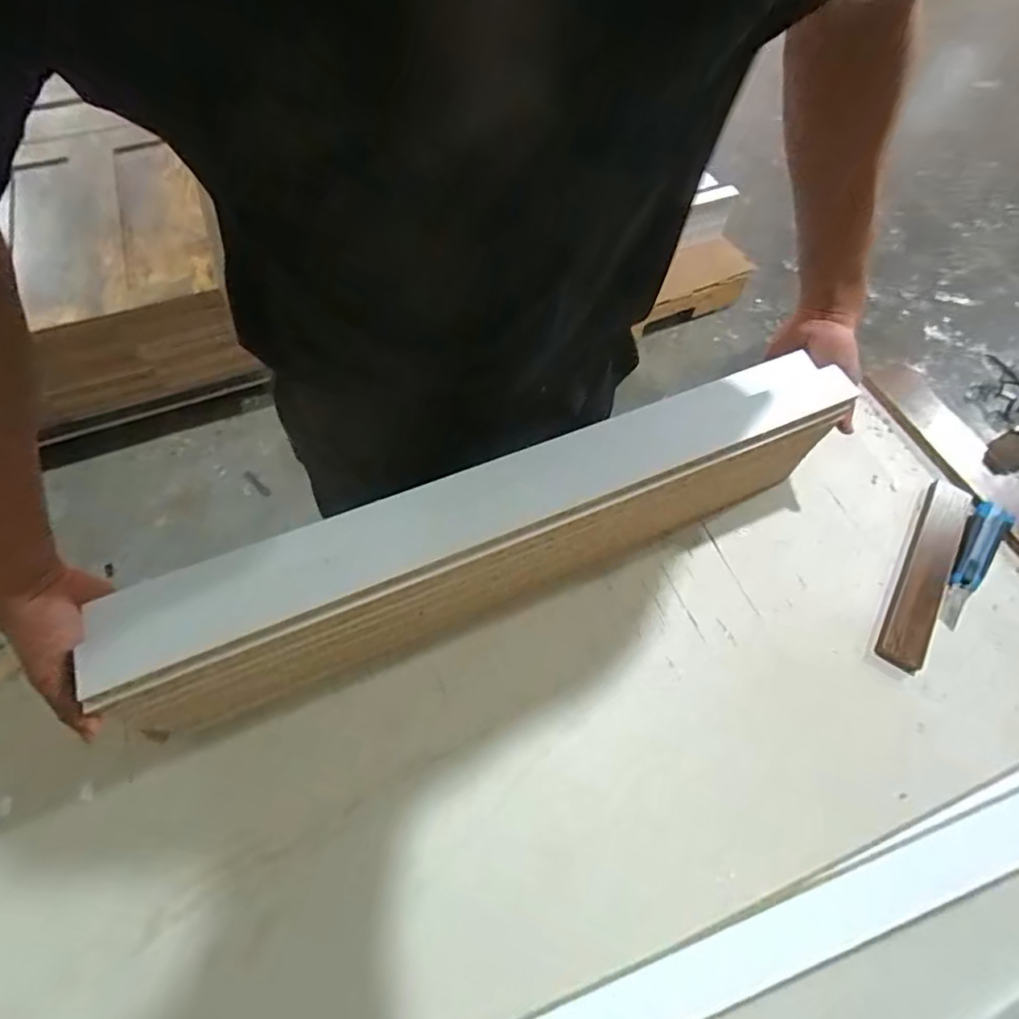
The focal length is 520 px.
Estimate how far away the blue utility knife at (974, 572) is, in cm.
62.7
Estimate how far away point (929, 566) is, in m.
0.631
